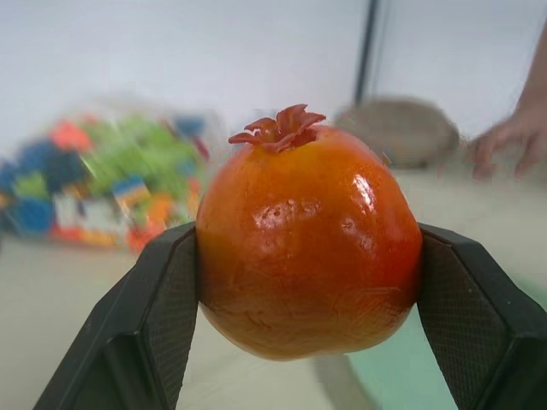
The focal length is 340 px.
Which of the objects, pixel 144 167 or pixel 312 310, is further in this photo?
pixel 144 167

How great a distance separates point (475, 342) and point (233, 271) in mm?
53

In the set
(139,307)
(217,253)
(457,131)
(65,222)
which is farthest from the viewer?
(457,131)

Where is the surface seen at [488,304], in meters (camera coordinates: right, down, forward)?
(0.040, 0.018, 0.062)

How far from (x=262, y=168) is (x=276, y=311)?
0.035 metres

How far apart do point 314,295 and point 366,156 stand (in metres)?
0.038

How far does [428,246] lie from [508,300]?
0.026 m

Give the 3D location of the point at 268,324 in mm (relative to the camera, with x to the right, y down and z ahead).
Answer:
(-1, 29, 83)

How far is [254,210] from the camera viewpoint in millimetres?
80

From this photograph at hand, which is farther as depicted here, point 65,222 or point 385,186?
point 65,222

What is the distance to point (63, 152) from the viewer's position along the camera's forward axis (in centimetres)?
35.0

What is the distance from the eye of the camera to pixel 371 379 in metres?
0.213

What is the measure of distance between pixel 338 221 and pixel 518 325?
0.038m

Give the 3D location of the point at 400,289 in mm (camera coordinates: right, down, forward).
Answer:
(31, 21, 83)

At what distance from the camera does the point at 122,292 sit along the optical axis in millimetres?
65

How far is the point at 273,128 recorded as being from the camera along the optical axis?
0.093 metres

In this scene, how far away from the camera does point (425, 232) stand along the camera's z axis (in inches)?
3.53

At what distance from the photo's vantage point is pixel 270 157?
0.275 ft

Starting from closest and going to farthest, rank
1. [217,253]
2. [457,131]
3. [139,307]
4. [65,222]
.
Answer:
1. [139,307]
2. [217,253]
3. [65,222]
4. [457,131]

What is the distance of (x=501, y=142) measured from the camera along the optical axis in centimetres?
42.2

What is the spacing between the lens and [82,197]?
0.337 meters

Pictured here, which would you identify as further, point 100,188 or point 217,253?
point 100,188
